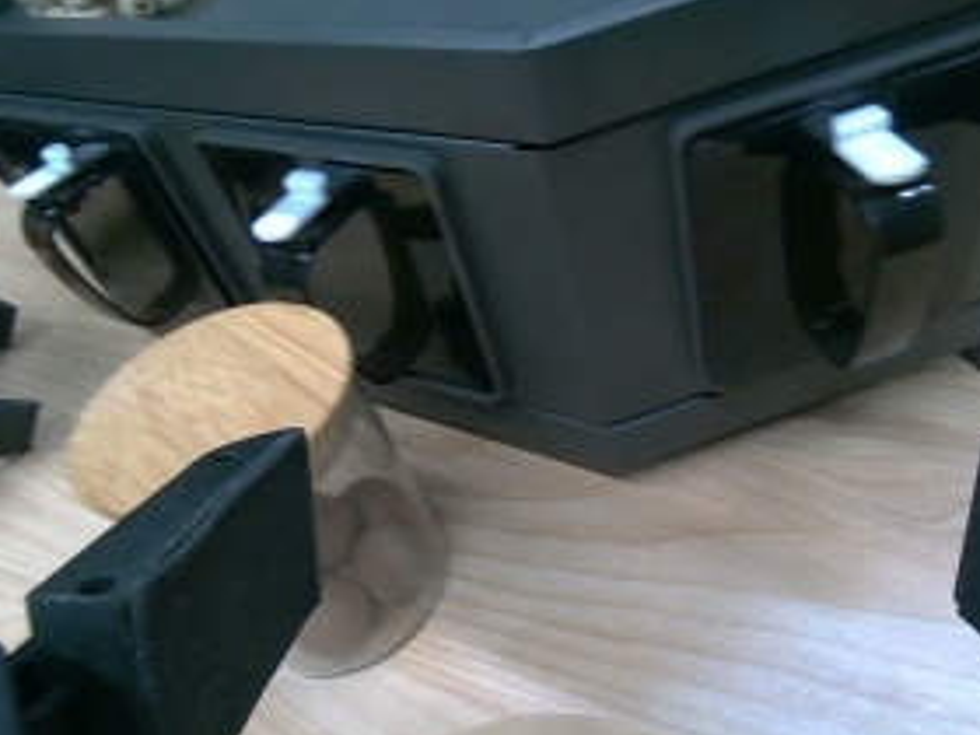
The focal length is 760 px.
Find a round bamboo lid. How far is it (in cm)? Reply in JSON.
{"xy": [243, 376], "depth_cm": 17.8}
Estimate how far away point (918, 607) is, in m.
0.201
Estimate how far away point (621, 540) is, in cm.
23.1
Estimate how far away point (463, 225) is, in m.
0.185
